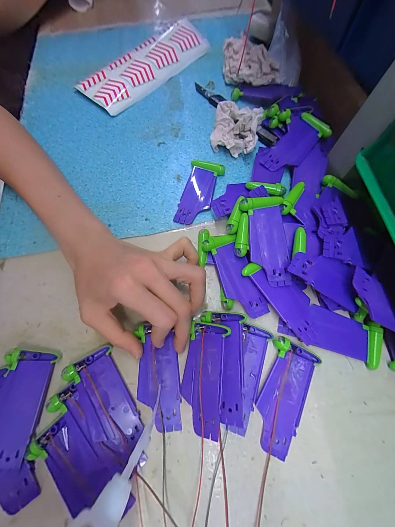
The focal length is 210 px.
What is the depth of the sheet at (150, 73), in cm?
33.4
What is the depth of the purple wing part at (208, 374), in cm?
18.4
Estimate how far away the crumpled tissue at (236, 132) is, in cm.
26.2
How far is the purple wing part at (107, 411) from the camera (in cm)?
18.0
